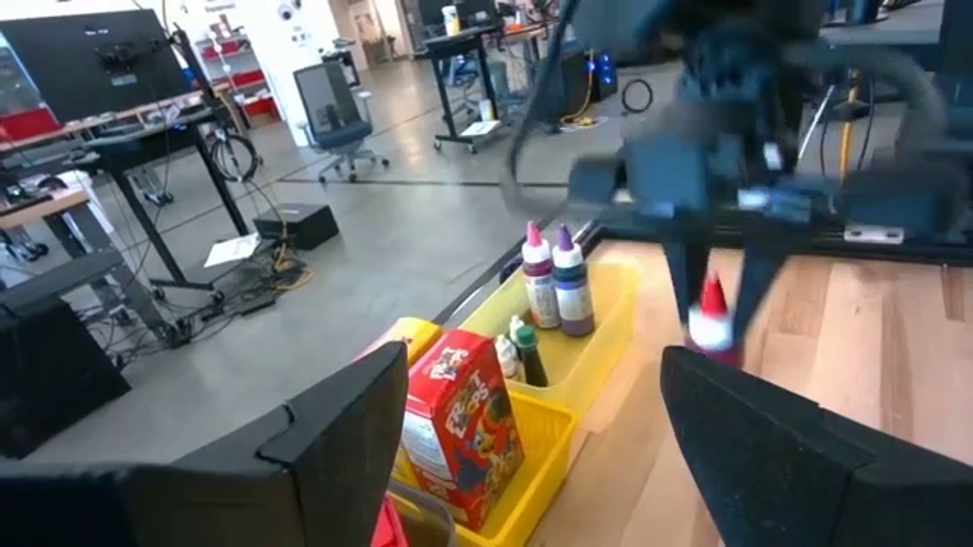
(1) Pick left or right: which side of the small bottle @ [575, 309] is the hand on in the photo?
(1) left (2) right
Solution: (1)
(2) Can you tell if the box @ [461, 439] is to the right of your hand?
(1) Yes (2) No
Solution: (2)
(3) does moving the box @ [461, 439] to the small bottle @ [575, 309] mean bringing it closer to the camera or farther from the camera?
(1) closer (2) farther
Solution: (2)
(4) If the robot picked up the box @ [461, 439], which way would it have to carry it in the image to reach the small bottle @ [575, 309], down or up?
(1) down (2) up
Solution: (2)
